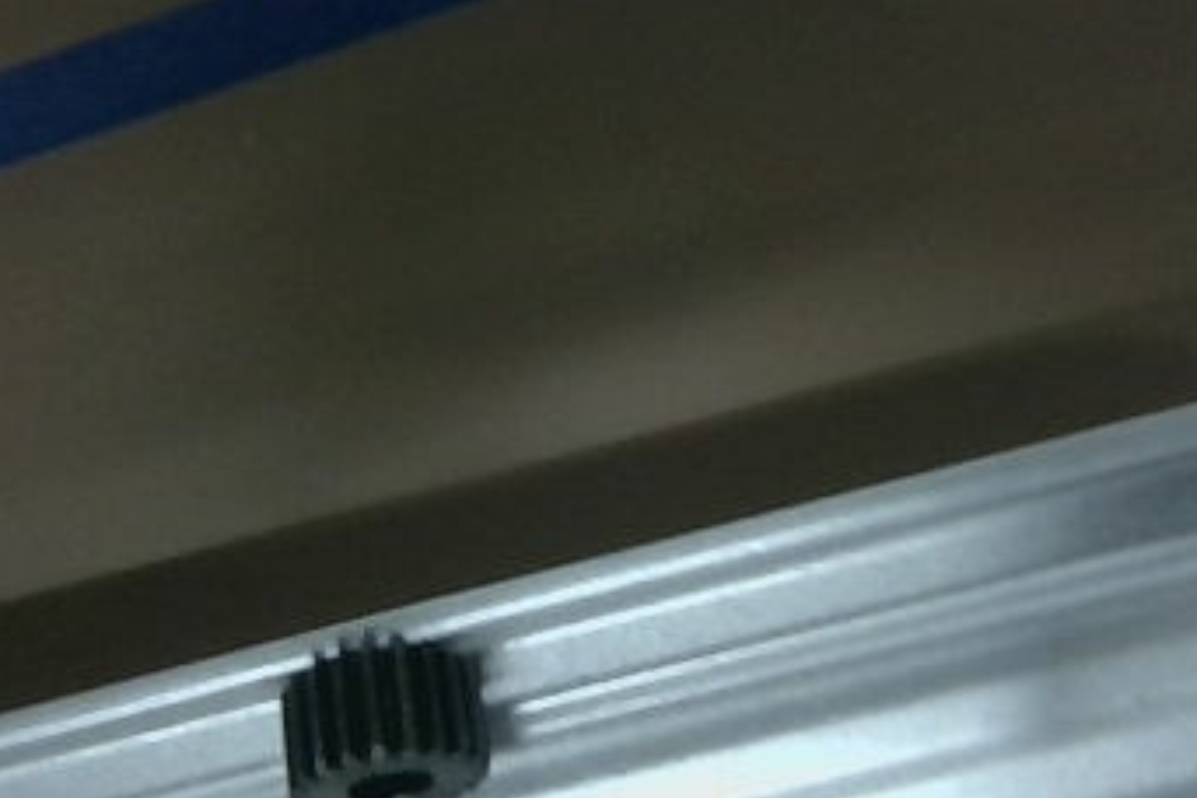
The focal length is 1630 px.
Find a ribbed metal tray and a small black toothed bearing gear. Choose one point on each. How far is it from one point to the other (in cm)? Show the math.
Ribbed metal tray: at (859, 782), depth ≈ 18.1 cm
Small black toothed bearing gear: at (383, 719), depth ≈ 17.0 cm
Offset across the image ≈ 5.2 cm
Depth offset = 18.1 - 17.0 = 1.1 cm
Total distance = √(offset across the image² + depth offset²) = √(5.2² + 1.1²) = 5.3 cm
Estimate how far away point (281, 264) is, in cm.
18.6
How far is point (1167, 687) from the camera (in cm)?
17.8
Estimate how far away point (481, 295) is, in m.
0.185
